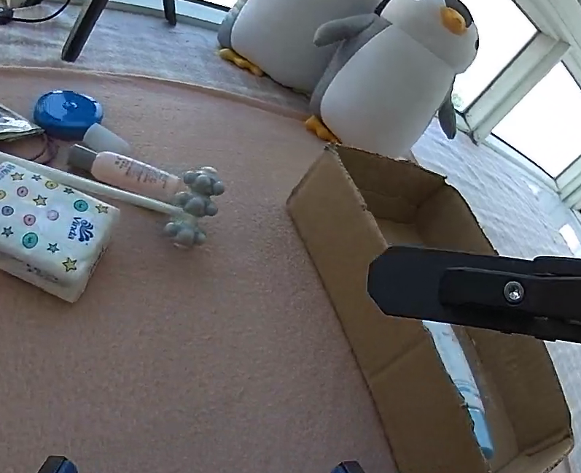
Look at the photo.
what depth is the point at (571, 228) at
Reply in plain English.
About 118.8 cm.
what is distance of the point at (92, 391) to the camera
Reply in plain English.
About 18.1 cm.
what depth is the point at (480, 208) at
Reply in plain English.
Close to 66.2 cm.
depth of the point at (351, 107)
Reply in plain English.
Roughly 44.4 cm.
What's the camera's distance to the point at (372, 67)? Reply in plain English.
Looks like 42.1 cm.
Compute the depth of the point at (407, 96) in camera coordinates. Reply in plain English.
Roughly 42.9 cm from the viewpoint.
